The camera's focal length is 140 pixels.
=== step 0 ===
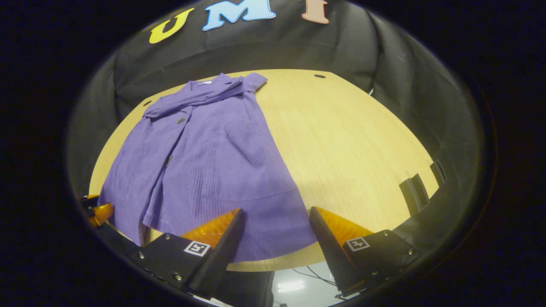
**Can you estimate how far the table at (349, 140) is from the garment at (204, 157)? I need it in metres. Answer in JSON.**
{"value_m": 0.250}

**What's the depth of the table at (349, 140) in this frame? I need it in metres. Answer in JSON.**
{"value_m": 0.226}

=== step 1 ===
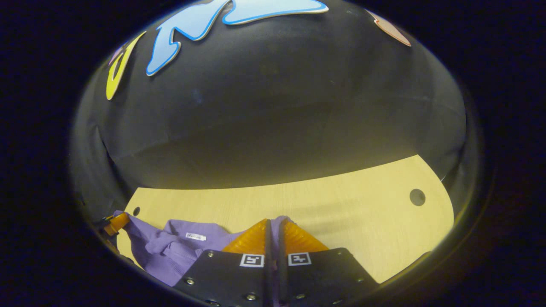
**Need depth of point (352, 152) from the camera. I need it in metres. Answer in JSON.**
{"value_m": 0.248}

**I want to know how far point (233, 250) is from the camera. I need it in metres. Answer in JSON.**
{"value_m": 0.074}

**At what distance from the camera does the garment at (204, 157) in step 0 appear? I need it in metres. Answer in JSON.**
{"value_m": 0.186}

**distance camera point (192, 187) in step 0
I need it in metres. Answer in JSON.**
{"value_m": 0.154}

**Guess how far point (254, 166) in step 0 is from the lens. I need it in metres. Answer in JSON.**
{"value_m": 0.177}

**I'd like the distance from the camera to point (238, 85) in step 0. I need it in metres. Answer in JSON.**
{"value_m": 0.290}

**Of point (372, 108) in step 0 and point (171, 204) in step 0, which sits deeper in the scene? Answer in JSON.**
{"value": "point (372, 108) in step 0"}

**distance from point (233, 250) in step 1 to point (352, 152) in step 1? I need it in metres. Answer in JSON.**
{"value_m": 0.271}

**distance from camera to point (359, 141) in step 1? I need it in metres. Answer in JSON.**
{"value_m": 0.230}

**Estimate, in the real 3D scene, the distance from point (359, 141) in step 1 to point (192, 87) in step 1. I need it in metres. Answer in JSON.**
{"value_m": 0.325}

